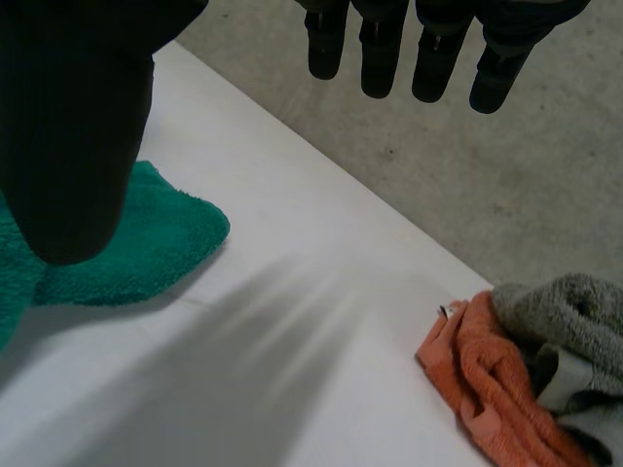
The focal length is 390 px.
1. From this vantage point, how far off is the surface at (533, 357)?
29.5 centimetres.
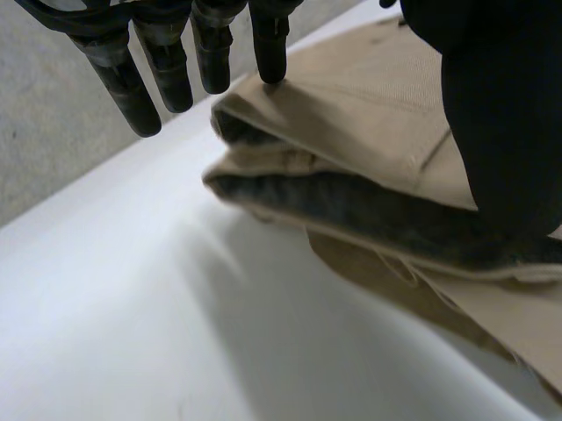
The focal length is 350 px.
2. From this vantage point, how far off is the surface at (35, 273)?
31.6 centimetres.
